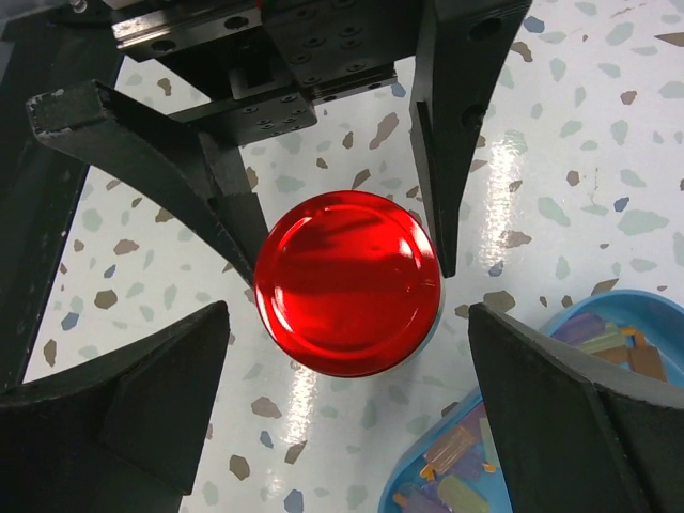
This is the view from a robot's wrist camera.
Prompt: From the camera, how far is the red lid (inches)? No need to be exact.
Response: 5 in

